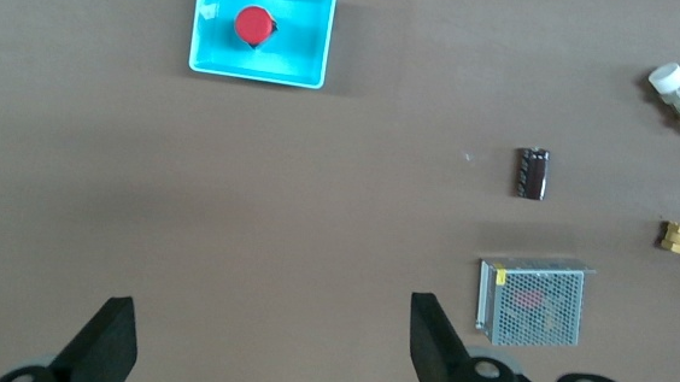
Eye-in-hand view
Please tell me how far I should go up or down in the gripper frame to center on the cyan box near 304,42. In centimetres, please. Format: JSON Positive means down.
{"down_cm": -13.1}

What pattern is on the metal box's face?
It has a grid of small perforated holes.

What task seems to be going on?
Sorting small parts into a tray

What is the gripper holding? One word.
Nothing

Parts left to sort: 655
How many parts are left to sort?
There are 655 parts left to sort.

